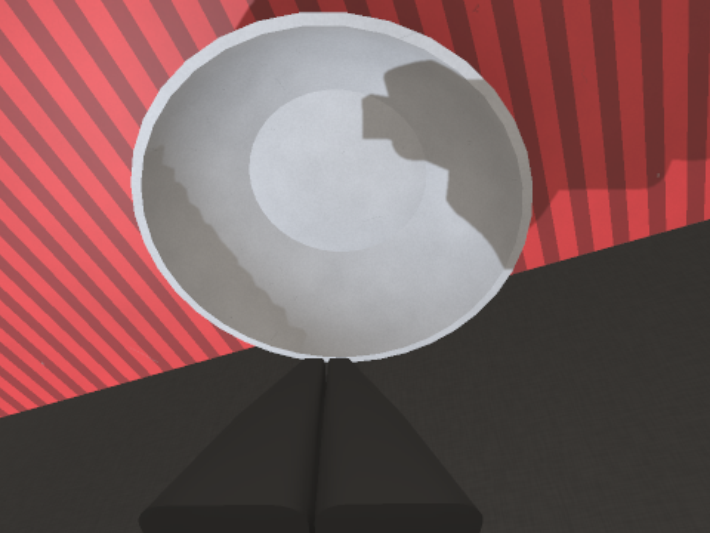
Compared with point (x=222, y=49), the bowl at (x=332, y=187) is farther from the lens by 6.2cm.
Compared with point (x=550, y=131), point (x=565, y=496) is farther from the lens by 19.4cm.
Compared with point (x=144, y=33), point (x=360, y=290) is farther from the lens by 4.4cm.
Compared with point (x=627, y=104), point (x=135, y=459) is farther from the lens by 41.1cm.
